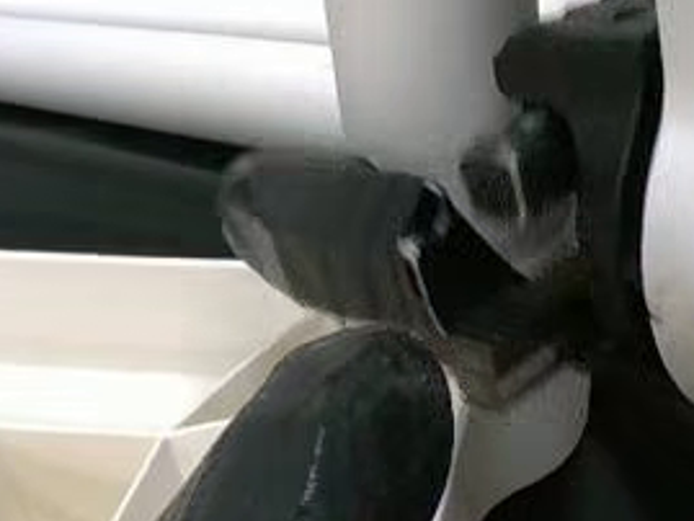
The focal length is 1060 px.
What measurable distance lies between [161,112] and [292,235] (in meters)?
0.19

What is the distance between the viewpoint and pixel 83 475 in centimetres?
20.7

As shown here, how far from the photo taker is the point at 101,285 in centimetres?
22.2

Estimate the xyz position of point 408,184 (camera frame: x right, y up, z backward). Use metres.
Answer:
(0.008, 0.010, -0.138)

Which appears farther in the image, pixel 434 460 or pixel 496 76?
pixel 496 76

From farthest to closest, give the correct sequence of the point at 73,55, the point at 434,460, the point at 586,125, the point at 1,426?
the point at 73,55 > the point at 1,426 > the point at 586,125 > the point at 434,460

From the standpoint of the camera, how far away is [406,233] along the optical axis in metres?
0.13

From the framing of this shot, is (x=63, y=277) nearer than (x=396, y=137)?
No

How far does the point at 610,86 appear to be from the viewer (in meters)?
0.13

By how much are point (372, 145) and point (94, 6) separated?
23.5 cm

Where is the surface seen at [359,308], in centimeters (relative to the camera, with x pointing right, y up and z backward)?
(0.2, -0.6, -14.7)

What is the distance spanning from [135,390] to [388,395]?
6.02 inches

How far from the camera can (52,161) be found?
13.58 inches

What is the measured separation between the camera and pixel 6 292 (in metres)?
0.23

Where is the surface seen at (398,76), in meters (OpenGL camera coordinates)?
(0.008, 0.026, -0.154)

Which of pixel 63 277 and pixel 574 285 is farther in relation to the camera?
pixel 63 277

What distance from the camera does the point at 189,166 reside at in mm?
332

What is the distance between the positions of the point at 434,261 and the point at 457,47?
34 millimetres

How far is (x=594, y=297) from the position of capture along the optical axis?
0.457 feet

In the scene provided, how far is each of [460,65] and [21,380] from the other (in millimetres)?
131

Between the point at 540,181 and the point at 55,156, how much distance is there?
24.3cm

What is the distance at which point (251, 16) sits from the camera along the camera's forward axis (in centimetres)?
34.8

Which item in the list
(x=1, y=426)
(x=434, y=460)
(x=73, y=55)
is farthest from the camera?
(x=73, y=55)
